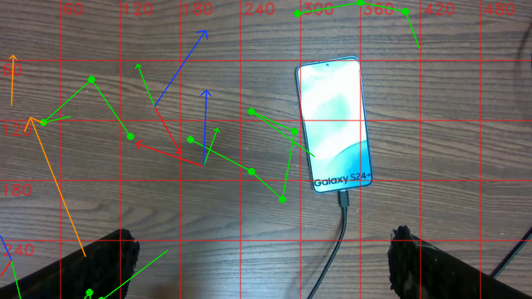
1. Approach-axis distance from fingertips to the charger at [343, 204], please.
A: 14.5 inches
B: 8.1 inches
B
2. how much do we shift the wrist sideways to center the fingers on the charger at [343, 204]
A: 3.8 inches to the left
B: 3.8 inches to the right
B
